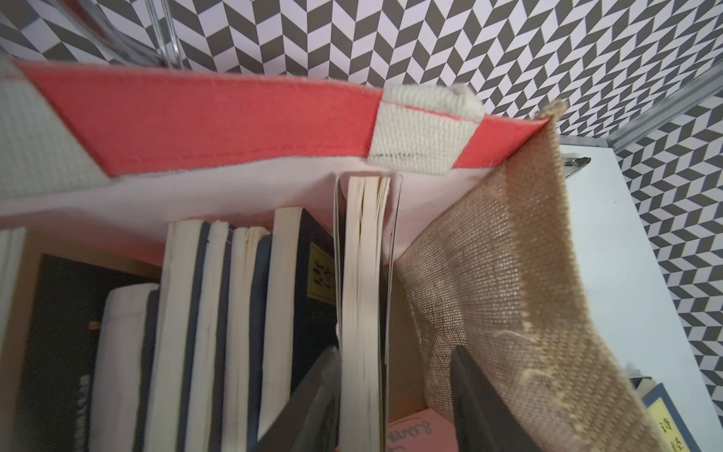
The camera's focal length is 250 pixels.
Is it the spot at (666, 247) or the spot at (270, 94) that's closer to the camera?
The spot at (270, 94)

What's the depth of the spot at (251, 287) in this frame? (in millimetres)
116 millimeters

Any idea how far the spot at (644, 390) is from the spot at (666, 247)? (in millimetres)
321 millimeters

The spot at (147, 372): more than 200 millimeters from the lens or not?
No

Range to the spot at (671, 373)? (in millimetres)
405 millimeters

